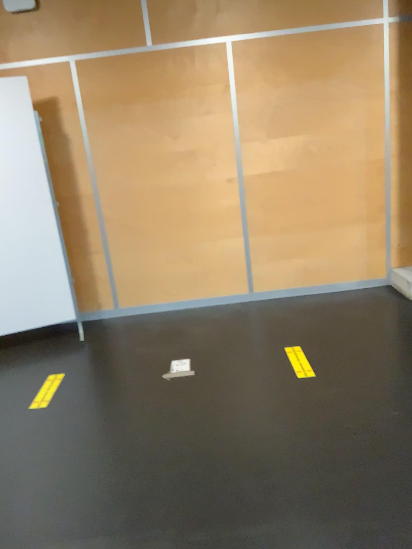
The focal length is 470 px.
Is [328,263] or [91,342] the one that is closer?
[91,342]

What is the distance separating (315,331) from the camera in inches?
132

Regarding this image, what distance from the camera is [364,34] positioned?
351cm

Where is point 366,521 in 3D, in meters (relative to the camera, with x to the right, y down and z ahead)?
(0.59, 0.90, 1.74)

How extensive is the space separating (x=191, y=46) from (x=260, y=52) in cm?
51

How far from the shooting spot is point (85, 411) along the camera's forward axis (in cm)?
267

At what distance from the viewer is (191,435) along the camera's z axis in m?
2.34

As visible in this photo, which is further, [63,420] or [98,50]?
[98,50]

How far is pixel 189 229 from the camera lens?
3.90m

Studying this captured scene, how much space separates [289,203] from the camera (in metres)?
3.86

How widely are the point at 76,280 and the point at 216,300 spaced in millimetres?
1194

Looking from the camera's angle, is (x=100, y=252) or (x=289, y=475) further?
(x=100, y=252)

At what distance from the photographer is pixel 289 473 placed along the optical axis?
6.60ft

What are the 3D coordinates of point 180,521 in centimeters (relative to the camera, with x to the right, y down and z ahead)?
(-10, 95, 183)

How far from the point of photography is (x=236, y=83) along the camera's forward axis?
3589 mm

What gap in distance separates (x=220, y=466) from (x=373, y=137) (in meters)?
2.81

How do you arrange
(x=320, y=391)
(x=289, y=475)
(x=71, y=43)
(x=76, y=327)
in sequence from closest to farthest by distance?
(x=289, y=475) < (x=320, y=391) < (x=71, y=43) < (x=76, y=327)

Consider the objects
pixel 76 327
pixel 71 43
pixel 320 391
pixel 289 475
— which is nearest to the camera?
pixel 289 475

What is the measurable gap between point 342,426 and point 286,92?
2505 millimetres

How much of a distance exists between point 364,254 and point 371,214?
339mm

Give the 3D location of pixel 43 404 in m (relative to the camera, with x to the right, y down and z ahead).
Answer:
(-0.95, 0.76, 2.79)

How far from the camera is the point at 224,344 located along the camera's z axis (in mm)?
3321

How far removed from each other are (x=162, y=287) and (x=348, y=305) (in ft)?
5.04
